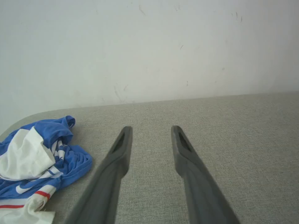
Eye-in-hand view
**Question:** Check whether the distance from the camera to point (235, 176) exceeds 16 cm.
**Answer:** Yes.

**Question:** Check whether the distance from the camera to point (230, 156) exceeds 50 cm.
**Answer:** No.

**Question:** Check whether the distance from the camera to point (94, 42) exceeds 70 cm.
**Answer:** No.

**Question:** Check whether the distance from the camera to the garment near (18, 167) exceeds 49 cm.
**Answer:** No.

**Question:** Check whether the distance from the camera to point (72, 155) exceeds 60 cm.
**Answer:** No.

